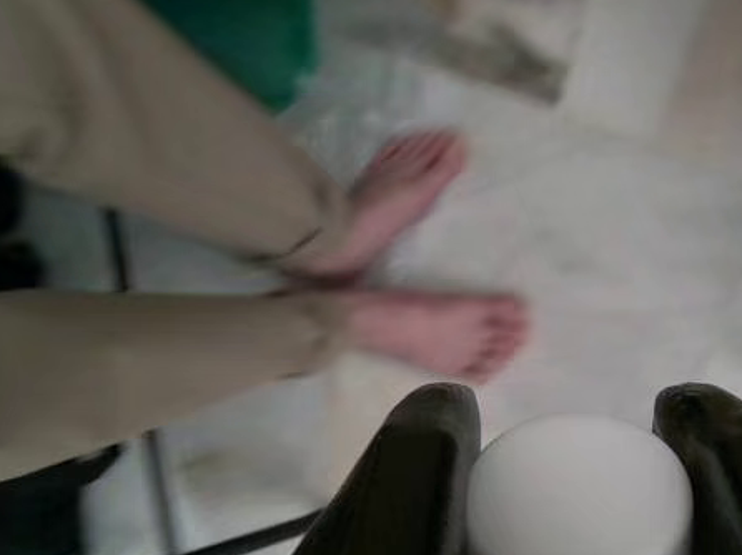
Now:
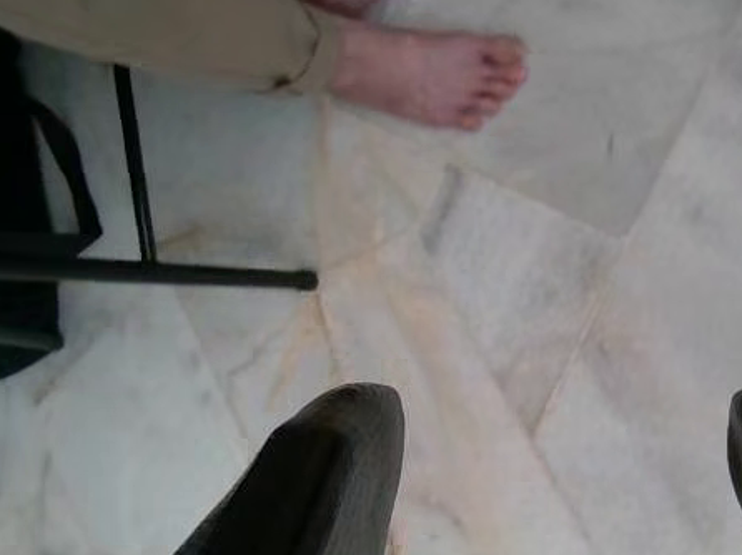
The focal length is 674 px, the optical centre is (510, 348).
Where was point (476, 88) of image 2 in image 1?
[483, 348]
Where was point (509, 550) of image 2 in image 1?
out of view
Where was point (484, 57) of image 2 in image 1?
[489, 320]
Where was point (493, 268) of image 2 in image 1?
hidden
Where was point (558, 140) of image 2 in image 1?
[565, 402]
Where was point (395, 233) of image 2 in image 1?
hidden
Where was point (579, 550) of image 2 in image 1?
out of view
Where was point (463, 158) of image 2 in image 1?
hidden
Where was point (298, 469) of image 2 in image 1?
on the gripper
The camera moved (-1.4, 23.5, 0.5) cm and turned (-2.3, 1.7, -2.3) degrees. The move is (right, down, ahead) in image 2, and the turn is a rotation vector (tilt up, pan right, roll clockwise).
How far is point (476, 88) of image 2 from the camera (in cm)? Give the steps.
Match in image 1: (483, 348)
Lens distortion: small
Corrected for the turn = (483, 348) rotated by (2.3, -1.7, 2.3) degrees = (463, 319)
Parallax in y = 319 - 88 = 231 px
Pixels from centre = 319 - 348 = -29 px
Depth = (focal length × move down - pixels from centre × move ahead) / parallax = (674 × 23.5 - (-29) × 0.5) / 231 = (15839 - (-14.5)) / 231 = 15853.5 / 231 = 68.6 cm
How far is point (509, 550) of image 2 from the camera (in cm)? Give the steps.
Match in image 1: out of view, so can't triangulate
Depth ≈ 69.3 cm
